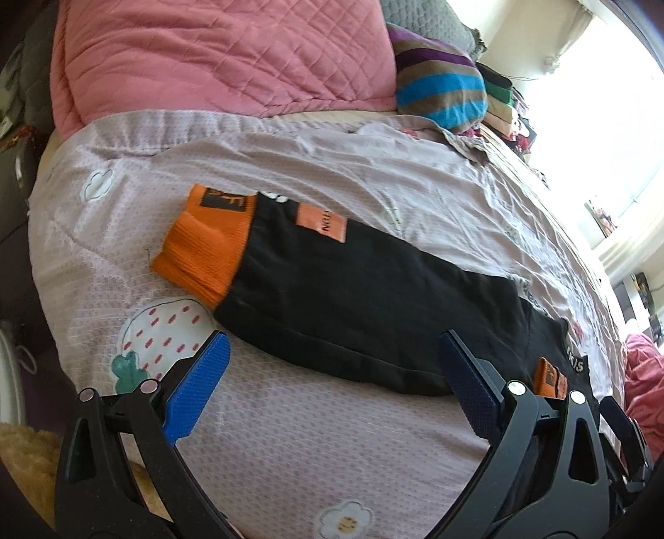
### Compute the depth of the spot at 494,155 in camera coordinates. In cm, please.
80.0

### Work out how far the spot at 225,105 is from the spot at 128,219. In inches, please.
7.2

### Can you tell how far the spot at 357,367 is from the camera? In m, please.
0.143

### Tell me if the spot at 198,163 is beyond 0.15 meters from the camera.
yes

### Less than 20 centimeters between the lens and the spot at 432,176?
no

